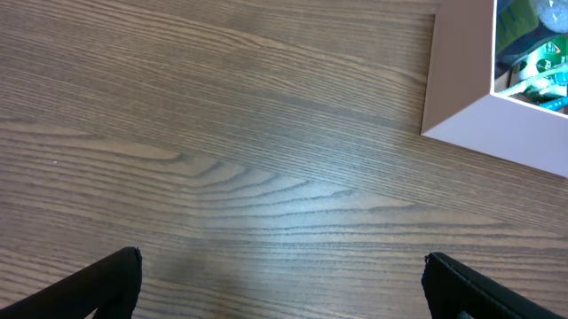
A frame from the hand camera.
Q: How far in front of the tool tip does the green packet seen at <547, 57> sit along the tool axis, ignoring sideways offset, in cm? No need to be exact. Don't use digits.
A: Thirty centimetres.
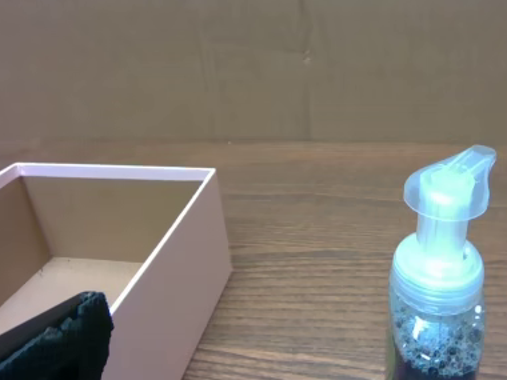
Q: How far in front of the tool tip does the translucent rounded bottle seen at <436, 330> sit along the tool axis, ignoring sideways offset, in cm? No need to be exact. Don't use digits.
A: Seven centimetres.
